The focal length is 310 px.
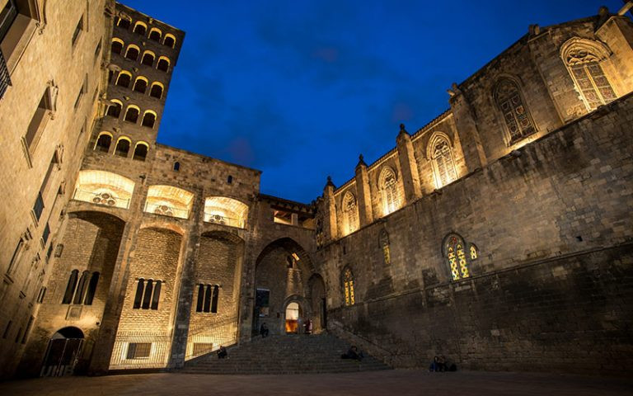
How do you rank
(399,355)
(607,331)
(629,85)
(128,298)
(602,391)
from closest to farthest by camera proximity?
(602,391) < (607,331) < (629,85) < (399,355) < (128,298)

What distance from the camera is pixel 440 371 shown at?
1362 centimetres

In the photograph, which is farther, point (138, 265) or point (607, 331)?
point (138, 265)

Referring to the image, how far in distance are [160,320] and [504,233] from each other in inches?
809

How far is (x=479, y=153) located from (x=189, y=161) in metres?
19.5

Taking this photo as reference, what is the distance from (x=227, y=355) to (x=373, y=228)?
1174 centimetres

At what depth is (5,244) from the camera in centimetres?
794

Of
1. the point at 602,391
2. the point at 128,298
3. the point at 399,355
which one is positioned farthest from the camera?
the point at 128,298

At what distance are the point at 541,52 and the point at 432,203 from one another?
856 cm

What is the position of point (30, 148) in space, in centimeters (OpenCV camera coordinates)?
(-733, -126, 791)

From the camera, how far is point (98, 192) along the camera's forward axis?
2127 cm

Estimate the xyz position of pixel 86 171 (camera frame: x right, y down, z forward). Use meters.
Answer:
(-14.34, -1.67, 19.31)

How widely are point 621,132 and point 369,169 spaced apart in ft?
46.4

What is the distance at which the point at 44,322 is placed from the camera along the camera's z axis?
17.0m

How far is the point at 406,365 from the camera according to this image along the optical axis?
52.4ft

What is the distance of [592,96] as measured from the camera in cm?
1294

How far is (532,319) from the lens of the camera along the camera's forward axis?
38.7 feet

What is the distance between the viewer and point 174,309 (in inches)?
764

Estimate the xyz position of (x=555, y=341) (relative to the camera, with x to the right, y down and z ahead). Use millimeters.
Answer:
(8541, 5119, 11062)

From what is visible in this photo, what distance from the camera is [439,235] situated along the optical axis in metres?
16.2

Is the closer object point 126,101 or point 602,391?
point 602,391

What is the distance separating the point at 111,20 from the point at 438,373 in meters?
19.8

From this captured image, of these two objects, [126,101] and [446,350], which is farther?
[126,101]
